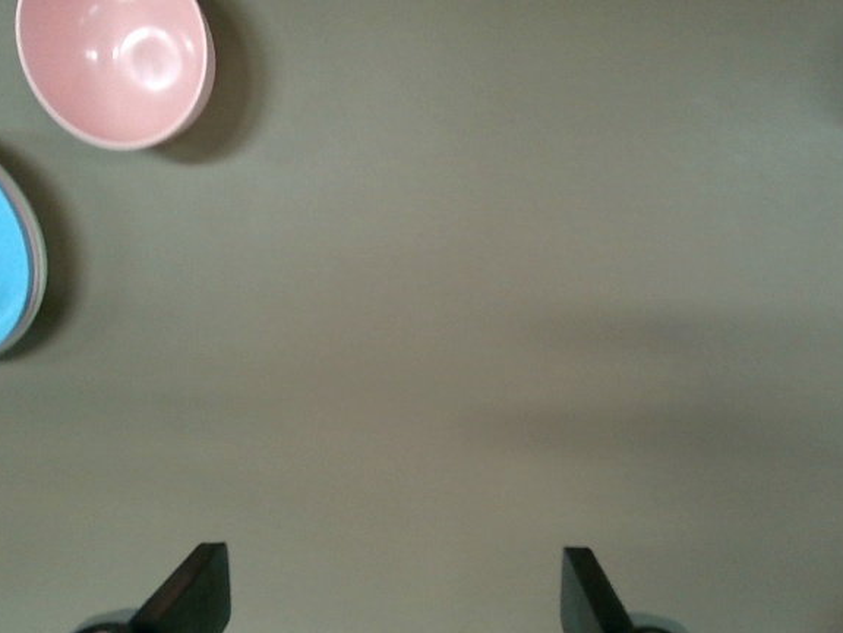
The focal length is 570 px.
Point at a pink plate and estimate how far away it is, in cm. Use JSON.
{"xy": [120, 69], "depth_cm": 43.1}
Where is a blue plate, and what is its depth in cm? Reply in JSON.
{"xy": [3, 235], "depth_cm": 45.5}
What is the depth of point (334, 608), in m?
0.56
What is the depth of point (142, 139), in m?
0.40
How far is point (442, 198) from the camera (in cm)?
45.3
